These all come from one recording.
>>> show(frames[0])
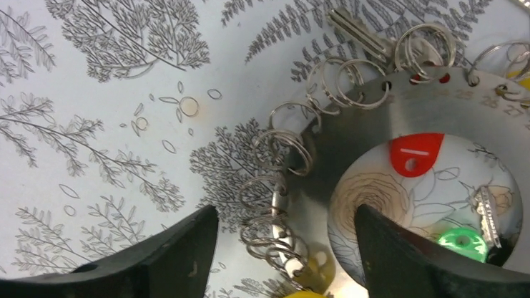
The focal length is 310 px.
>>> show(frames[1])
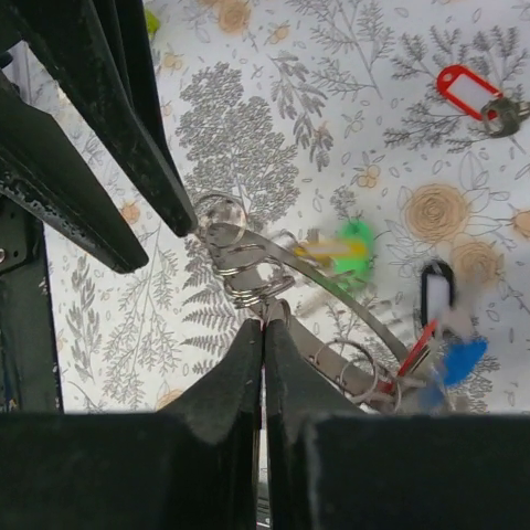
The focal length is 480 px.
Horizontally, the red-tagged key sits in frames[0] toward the right.
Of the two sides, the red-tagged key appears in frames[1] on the right.
